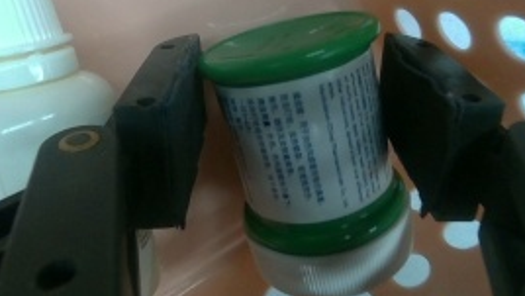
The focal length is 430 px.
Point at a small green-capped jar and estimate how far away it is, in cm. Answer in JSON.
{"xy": [306, 155], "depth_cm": 8.0}
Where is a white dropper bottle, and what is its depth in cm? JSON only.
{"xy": [12, 75], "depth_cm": 7.6}
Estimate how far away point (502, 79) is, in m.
0.078
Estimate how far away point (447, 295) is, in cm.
8.5
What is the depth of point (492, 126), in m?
0.066
